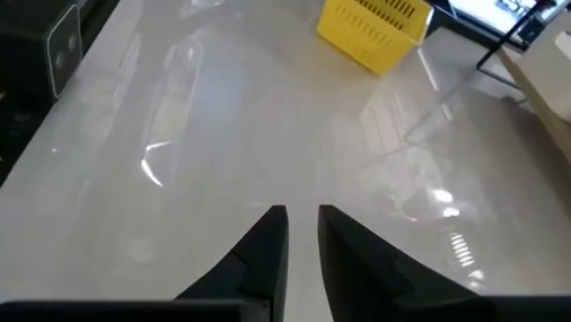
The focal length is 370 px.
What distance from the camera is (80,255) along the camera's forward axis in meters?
0.17

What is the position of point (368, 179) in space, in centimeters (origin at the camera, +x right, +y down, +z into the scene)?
(6.7, 1.5, 30.2)

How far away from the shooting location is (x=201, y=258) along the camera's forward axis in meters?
0.20

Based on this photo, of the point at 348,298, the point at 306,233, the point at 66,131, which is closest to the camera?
the point at 348,298

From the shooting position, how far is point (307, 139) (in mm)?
299

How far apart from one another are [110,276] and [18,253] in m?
0.04

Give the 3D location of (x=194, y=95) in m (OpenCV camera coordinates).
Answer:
(-0.068, -0.049, 0.273)

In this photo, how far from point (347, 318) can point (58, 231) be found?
15.7 cm

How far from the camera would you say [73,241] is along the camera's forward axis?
17.6 centimetres

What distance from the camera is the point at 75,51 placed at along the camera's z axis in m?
0.22

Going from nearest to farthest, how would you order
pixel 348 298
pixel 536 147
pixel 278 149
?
1. pixel 348 298
2. pixel 278 149
3. pixel 536 147

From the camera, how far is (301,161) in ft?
0.92

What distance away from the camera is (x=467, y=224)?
321 mm

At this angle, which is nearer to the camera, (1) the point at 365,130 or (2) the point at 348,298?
(2) the point at 348,298

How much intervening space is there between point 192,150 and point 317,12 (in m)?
0.29

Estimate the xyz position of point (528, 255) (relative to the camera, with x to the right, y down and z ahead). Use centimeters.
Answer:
(21.8, 8.5, 33.1)

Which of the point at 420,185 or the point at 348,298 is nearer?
the point at 348,298

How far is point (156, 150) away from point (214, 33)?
0.501 ft

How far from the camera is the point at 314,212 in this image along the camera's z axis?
0.25m

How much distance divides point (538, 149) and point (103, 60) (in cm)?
51.3

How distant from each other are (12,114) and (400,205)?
0.27m

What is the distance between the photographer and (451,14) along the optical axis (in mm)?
555
